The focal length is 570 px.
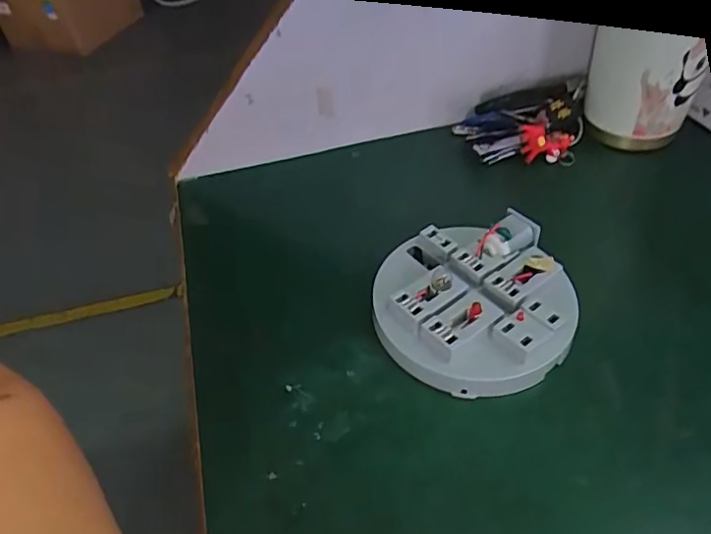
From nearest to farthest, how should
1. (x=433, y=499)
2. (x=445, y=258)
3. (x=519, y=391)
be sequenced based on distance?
(x=433, y=499) → (x=519, y=391) → (x=445, y=258)

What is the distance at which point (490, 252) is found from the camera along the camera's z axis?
12.10 inches

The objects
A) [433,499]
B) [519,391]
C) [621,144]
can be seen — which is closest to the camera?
[433,499]

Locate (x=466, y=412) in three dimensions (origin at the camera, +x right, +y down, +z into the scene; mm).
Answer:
(53, 69, 269)

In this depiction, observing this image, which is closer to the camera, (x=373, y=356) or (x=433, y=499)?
(x=433, y=499)

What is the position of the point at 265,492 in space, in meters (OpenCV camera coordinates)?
(-0.039, 0.098, 0.247)

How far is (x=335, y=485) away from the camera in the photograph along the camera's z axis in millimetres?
250

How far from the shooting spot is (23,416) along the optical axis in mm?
271

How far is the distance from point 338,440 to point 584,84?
308mm

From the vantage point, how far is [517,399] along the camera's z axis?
27.3cm

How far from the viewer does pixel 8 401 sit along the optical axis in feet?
0.892

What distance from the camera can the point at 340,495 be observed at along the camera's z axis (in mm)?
247

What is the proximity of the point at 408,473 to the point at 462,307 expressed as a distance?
0.084 m

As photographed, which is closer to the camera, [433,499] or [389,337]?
[433,499]

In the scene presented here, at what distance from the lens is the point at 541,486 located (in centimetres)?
25.7

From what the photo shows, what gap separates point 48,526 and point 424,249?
22.2 centimetres

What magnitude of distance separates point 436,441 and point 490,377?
39 millimetres

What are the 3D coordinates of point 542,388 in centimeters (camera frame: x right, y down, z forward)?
(9.2, 5.9, 27.8)

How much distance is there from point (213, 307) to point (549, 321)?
27.5cm

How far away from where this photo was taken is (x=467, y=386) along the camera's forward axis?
0.268m

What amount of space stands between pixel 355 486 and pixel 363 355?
65 mm

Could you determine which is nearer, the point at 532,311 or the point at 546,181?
the point at 532,311

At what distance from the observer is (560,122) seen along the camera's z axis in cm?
39.7
